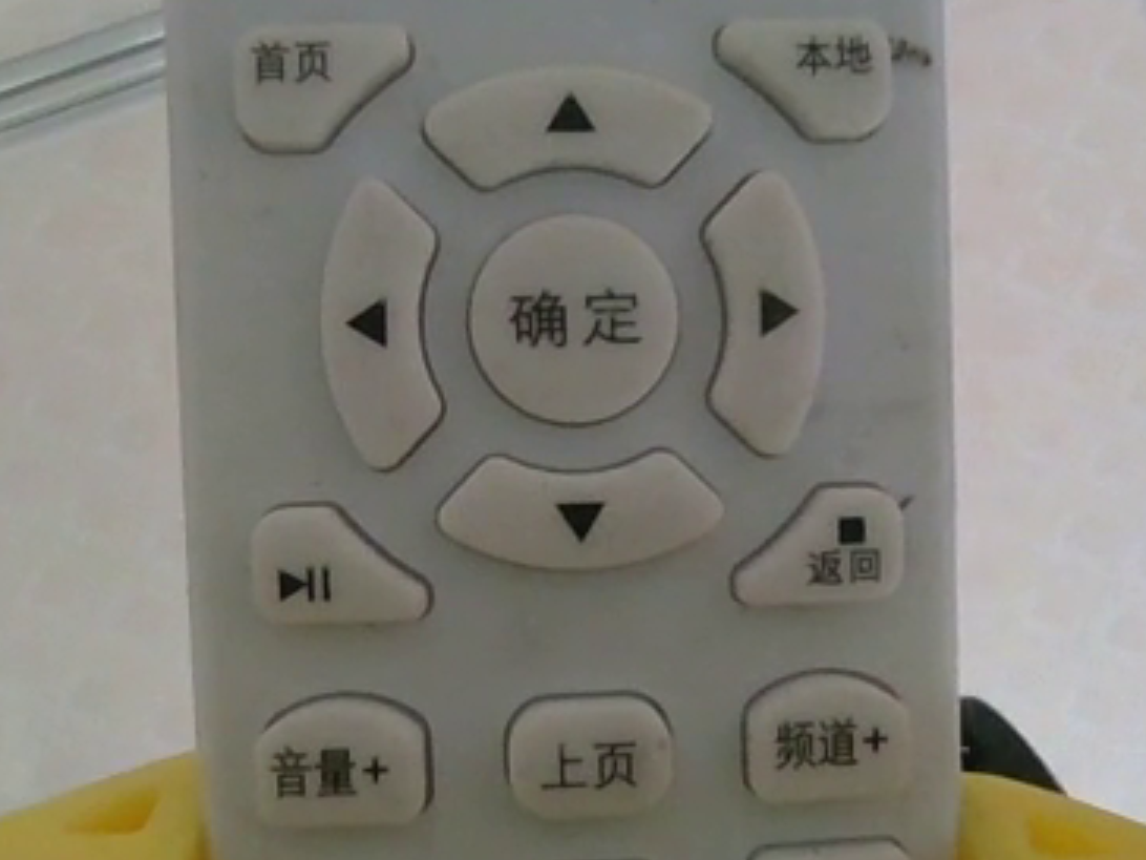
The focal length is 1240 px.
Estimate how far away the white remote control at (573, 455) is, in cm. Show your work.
Actual span ≈ 4.5 cm
Edge pixels: (186, 465), (948, 446)
Span in the image = √((948 − 186)² + (465 − 446)²) = 762 px
Distance from the camera = focal length × actual span / span in the image = 1240 × 4.5 / 762 = 7.3 cm
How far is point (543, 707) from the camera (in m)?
0.072
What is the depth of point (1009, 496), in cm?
76.0
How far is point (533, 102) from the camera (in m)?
0.071
